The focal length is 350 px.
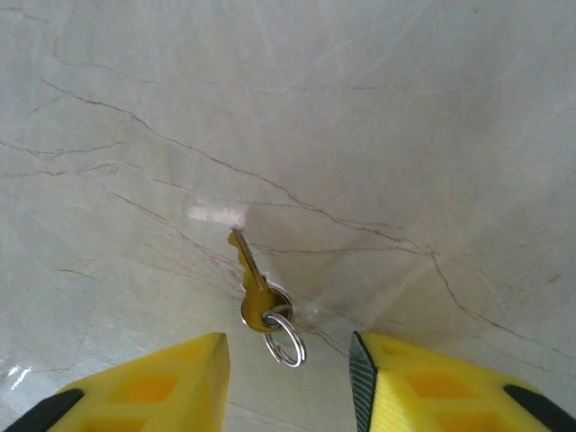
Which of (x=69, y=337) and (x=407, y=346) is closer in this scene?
(x=407, y=346)

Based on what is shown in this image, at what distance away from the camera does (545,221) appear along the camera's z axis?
68 millimetres

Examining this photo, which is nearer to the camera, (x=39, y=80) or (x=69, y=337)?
(x=39, y=80)

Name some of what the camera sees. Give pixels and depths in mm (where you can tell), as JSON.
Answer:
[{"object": "small brass key", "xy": [254, 286], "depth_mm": 93}, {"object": "silver ring", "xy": [285, 337]}, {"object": "pale marbled table", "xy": [378, 118], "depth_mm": 70}]

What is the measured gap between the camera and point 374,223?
0.079 metres

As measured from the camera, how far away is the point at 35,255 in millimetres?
120

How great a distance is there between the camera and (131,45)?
80mm

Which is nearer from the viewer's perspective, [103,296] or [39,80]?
[39,80]

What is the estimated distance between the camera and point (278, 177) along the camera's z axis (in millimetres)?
81

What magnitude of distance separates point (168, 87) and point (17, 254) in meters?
0.090

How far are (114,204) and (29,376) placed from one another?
0.364ft

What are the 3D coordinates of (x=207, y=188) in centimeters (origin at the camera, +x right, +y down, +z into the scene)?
(-1.9, -0.7, 8.9)

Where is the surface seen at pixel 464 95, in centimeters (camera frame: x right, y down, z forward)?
(3.3, -2.2, 6.4)

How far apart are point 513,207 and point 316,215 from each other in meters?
0.040

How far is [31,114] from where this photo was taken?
97 mm

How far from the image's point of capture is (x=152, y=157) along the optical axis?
0.090 metres

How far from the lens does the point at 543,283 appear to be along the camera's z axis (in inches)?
2.85
